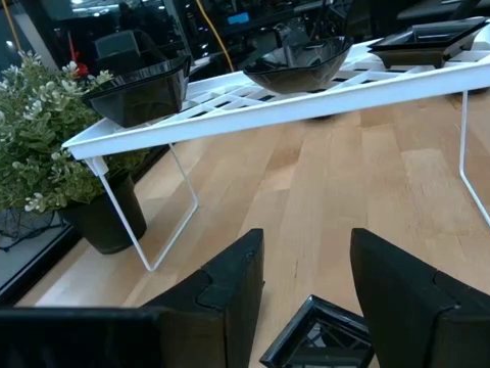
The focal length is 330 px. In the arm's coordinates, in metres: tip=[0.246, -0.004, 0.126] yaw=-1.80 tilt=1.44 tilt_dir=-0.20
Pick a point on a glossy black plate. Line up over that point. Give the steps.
Glossy black plate: pixel (288, 78)
Spot straight below the gripper: below the image
Gap right in the image ≈ 0.004 m
Gap up in the image ≈ 0.151 m
Image right, in the arm's axes = (cos(yaw), sin(yaw)) = (cos(-1.80), sin(-1.80)) = (-0.227, -0.974)
Image up, in the arm's axes = (-sin(yaw), cos(yaw)) = (0.974, -0.227)
Move = gap right × image right + gap up × image up = 0.004 × (-0.227, -0.974) + 0.151 × (0.974, -0.227) = (0.146, -0.038) m
New position = tip + move = (0.246, -0.004) + (0.146, -0.038) = (0.392, -0.042) m
Length of the move = √(0.146² + (-0.038)²) = 0.151 m
Already lined up (within 0.02 m)? 0.151 ≥ 0.02, so no
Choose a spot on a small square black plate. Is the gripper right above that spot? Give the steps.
Small square black plate: pixel (322, 340)
Spot straight below the gripper: below the image
Gap right in the image ≈ -0.008 m
Gap up in the image ≈ 0.063 m
Image right, in the arm's axes = (cos(yaw), sin(yaw)) = (cos(-1.80), sin(-1.80)) = (-0.227, -0.974)
Image up, in the arm's axes = (-sin(yaw), cos(yaw)) = (0.974, -0.227)
Move = gap right × image right + gap up × image up = -0.008 × (-0.227, -0.974) + 0.063 × (0.974, -0.227) = (0.063, -0.007) m
New position = tip + move = (0.246, -0.004) + (0.063, -0.007) = (0.309, -0.011) m
Length of the move = √(0.063² + (-0.007)²) = 0.063 m
Lined up (within 0.02 m)? 0.063 ≥ 0.02, so no
